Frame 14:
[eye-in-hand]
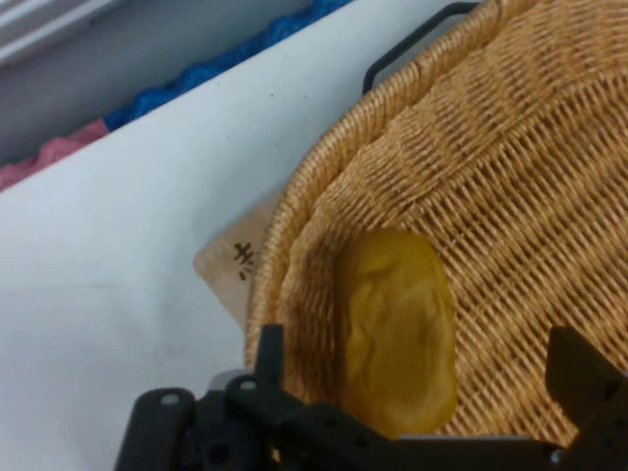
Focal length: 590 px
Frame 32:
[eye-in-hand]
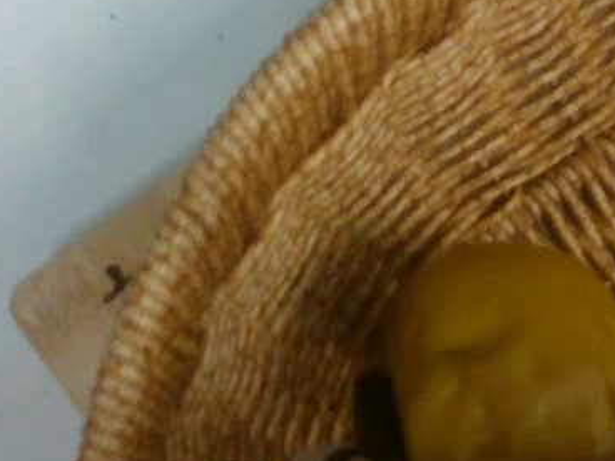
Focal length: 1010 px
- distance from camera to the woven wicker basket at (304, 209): 8in
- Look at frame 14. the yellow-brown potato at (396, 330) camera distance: 10in
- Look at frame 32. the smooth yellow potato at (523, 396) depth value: 6in
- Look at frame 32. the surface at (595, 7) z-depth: 8in
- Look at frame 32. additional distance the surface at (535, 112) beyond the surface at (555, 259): 2in
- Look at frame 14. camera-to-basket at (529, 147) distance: 12in
